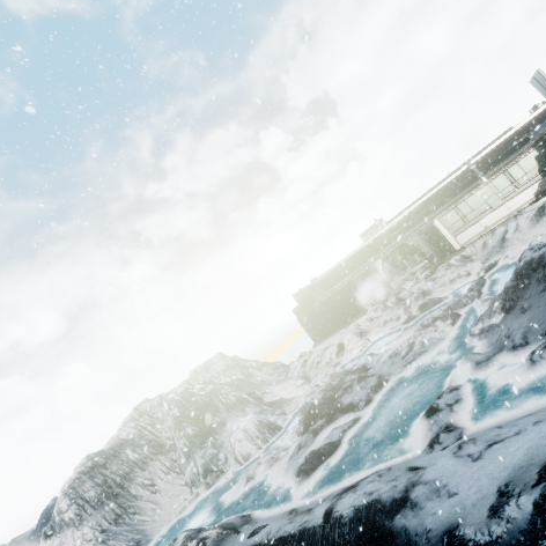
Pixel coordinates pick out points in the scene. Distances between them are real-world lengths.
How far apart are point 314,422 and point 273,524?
5.92m

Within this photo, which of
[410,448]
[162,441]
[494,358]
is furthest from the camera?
[162,441]

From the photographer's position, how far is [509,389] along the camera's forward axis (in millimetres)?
10080

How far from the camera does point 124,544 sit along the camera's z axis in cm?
1754

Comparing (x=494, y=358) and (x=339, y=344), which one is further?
(x=339, y=344)

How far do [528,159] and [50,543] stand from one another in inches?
1379

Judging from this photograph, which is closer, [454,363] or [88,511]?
[454,363]

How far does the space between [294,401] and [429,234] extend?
15.6 metres

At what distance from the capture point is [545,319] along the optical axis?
11181mm

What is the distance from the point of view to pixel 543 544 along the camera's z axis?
16.7 ft

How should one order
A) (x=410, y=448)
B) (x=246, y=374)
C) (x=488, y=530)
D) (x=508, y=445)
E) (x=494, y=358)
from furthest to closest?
(x=246, y=374), (x=494, y=358), (x=410, y=448), (x=508, y=445), (x=488, y=530)

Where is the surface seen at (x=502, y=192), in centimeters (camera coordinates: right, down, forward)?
(1520, -531, 2526)

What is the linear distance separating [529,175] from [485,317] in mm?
15320

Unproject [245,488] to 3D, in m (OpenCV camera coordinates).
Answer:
(-1.19, 9.25, 15.85)

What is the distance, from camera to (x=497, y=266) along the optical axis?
20984 millimetres

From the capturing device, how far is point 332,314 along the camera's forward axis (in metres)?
32.3

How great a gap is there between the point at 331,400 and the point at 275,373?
14.1 metres

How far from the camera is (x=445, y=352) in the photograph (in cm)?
1504

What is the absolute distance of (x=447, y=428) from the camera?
970 centimetres

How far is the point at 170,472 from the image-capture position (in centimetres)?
2226

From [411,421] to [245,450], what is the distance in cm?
1039

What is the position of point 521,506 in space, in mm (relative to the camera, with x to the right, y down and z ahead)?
(3732, 3524, 5778)

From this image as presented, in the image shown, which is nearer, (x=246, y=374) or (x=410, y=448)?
(x=410, y=448)
